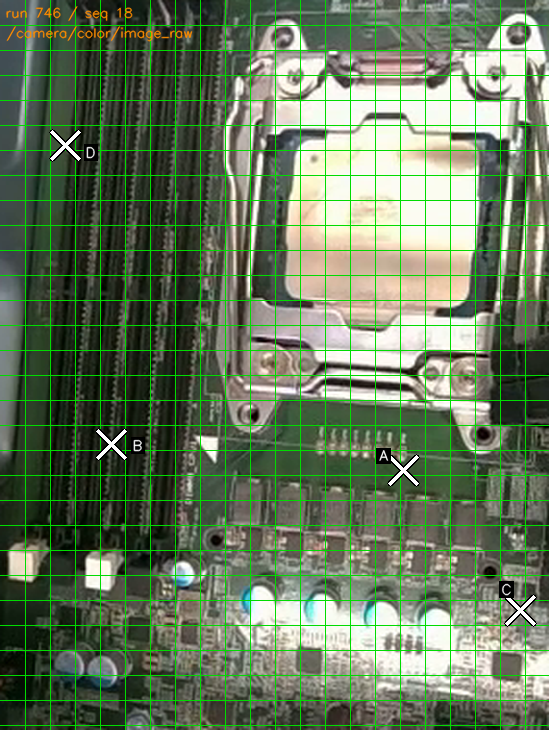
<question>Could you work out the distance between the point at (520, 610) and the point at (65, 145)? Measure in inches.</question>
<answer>approx. 6.4 inches</answer>
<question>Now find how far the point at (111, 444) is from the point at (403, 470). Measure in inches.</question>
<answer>approx. 2.9 inches</answer>
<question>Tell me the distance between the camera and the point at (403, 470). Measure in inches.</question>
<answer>approx. 7.3 inches</answer>
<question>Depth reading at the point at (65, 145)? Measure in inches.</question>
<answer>approx. 8.0 inches</answer>
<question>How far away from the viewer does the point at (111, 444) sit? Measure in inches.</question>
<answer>approx. 7.7 inches</answer>
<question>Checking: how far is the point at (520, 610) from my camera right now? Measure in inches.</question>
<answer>approx. 7.0 inches</answer>
